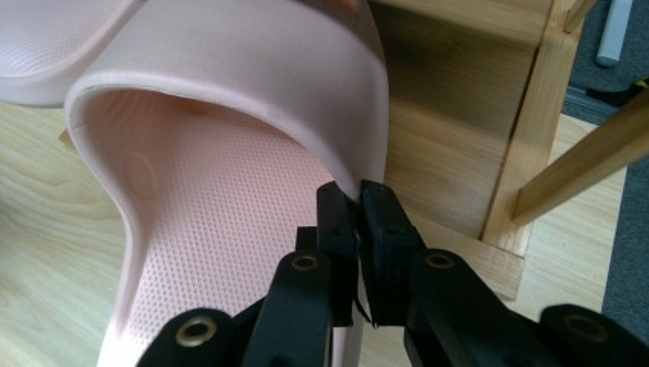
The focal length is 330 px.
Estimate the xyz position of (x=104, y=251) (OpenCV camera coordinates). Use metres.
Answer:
(-0.237, 0.074, 0.358)

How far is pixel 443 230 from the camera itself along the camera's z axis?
0.16 meters

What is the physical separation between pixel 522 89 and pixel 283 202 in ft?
0.50

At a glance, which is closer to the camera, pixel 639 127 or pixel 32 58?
pixel 639 127

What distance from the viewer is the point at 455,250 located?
156mm

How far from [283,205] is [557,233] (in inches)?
13.05

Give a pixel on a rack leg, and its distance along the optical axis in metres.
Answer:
(527, 144), 0.176 metres

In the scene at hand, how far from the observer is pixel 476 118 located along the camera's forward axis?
0.613ft

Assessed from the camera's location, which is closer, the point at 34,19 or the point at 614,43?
the point at 34,19

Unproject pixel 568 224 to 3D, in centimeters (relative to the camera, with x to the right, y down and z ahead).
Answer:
(26.2, 4.4, 35.3)

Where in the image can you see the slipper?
[228,153]

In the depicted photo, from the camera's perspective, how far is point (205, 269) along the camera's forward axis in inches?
6.05

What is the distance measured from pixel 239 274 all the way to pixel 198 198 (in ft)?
0.14

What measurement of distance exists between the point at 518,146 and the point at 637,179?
125.2cm

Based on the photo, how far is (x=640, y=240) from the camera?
3.222 feet

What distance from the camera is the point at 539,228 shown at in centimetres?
35.2

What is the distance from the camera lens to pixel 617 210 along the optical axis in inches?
14.11

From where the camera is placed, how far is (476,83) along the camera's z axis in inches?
7.74
